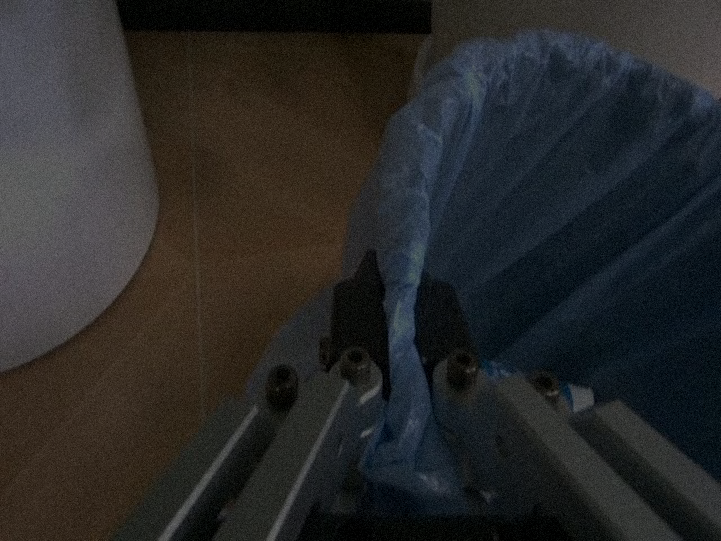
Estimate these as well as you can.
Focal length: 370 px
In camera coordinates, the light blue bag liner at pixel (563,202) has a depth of 193 mm.
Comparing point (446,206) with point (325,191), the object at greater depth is point (325,191).
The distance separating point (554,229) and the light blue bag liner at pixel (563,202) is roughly 13 mm.
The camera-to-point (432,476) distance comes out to 89 mm.
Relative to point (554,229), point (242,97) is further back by 459 mm.
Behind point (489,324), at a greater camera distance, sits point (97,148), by 112 mm.
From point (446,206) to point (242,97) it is 588 mm.
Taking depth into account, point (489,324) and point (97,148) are 375 mm apart.
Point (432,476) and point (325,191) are 530 mm apart.
